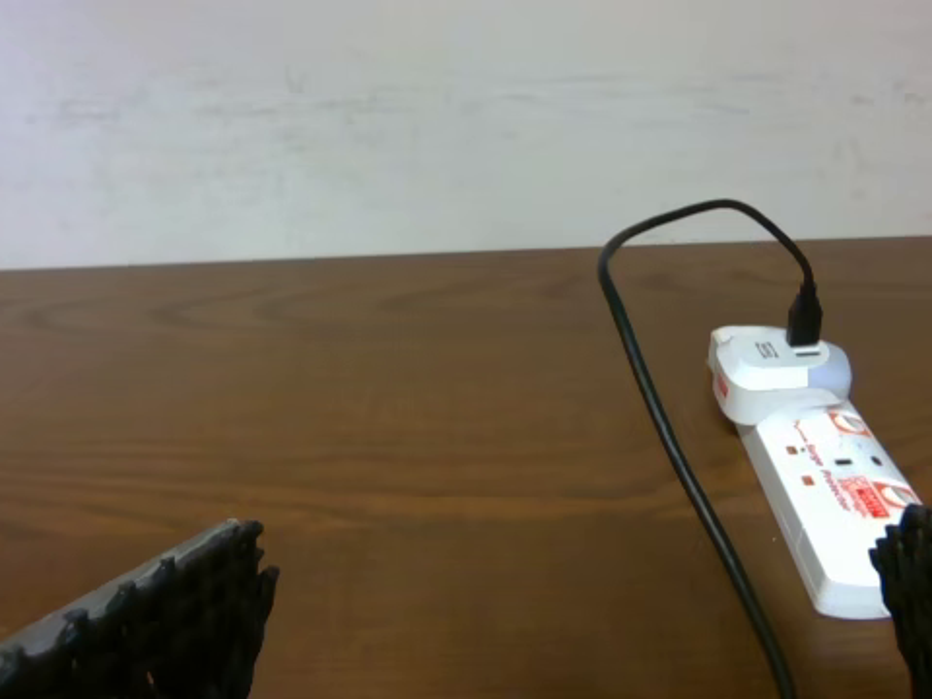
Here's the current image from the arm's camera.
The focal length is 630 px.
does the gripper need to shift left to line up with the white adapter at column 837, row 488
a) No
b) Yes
a
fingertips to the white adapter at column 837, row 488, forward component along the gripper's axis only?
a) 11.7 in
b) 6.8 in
b
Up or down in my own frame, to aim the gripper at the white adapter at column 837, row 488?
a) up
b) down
b
